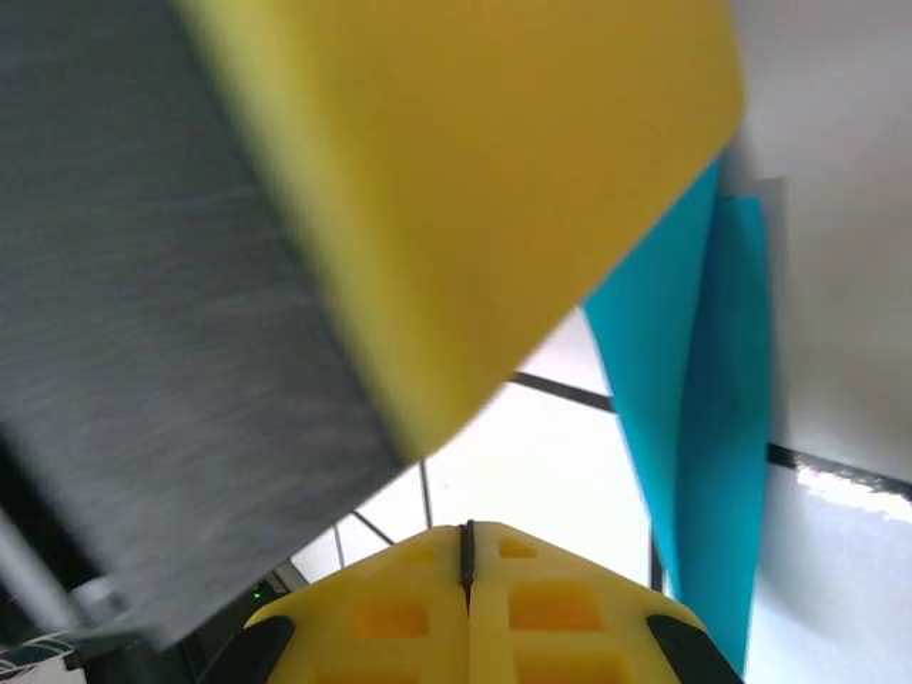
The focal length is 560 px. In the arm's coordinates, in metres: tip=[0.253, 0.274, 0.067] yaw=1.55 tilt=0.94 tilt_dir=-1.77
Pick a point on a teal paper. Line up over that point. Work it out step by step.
Teal paper: at (698, 429)
Where the gripper would land: (658, 457)
Error right in the picture ~ 0.009 m
Error up in the picture ~ 0.010 m
Picture right, in the arm's axes = (cos(yaw), sin(yaw)) = (cos(1.55), sin(1.55)) = (0.021, 1.000)
Picture up, in the arm's axes = (-sin(yaw), cos(yaw)) = (-1.000, 0.021)
Move = error right * picture right + error up * picture up = 0.009 * (0.021, 1.000) + 0.010 * (-1.000, 0.021) = (-0.010, 0.009) m
Target = tip + move = (0.253, 0.274) + (-0.010, 0.009) = (0.243, 0.283) m
Length of the move = sqrt((-0.010)**2 + 0.009**2) = 0.013 m
Already lined up (within 0.02 m)? 0.013 < 0.02, so yes
